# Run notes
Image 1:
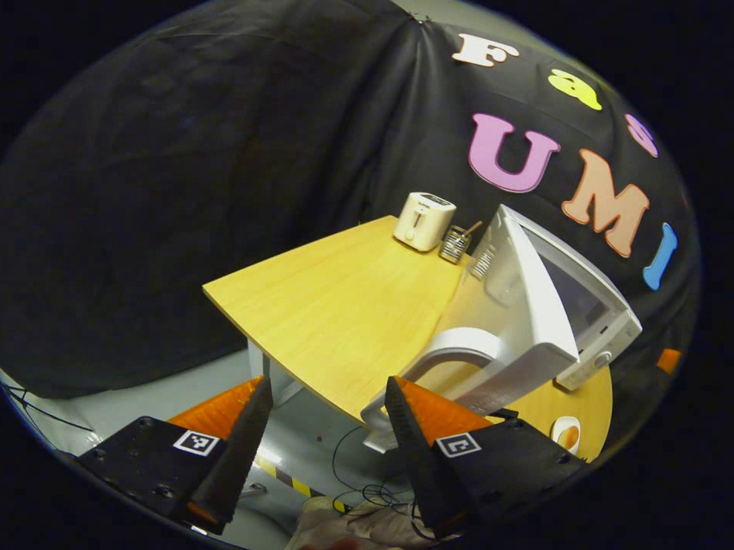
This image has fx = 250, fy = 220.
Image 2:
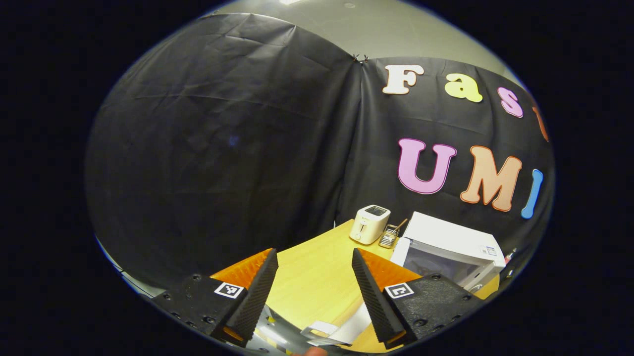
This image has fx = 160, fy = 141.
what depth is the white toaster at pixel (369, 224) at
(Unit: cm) 61.2 cm
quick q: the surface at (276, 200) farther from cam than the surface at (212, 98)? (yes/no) yes
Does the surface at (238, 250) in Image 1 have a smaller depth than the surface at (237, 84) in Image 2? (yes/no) no
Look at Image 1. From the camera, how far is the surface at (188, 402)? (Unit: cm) 60.7 cm
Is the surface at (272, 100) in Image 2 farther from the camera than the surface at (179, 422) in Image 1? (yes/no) yes
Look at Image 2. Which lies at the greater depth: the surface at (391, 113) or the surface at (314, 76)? the surface at (391, 113)
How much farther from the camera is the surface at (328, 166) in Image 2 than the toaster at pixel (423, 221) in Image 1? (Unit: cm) 24.7 cm
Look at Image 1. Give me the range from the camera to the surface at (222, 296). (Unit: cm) 32.6 cm
